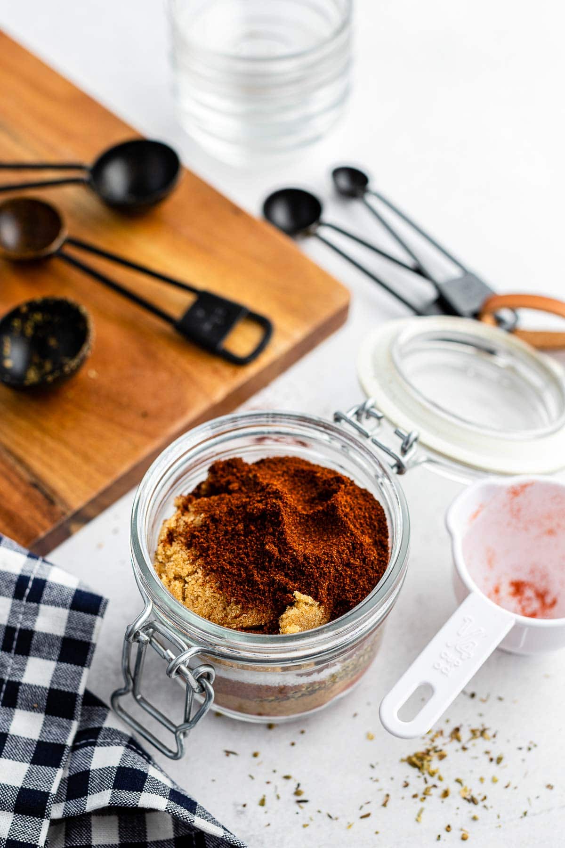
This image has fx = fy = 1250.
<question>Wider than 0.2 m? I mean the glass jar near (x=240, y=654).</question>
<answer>no</answer>
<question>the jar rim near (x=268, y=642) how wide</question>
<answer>approx. 0.092 m</answer>
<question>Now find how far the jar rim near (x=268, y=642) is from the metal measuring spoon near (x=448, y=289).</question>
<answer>approx. 0.239 m</answer>
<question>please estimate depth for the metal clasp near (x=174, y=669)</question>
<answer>approx. 0.400 m</answer>
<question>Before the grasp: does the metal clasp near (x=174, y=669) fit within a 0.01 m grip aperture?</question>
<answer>no</answer>
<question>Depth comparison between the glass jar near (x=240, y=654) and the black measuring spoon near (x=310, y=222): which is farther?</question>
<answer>the black measuring spoon</answer>
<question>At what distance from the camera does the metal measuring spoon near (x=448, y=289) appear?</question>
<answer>approx. 0.577 m</answer>
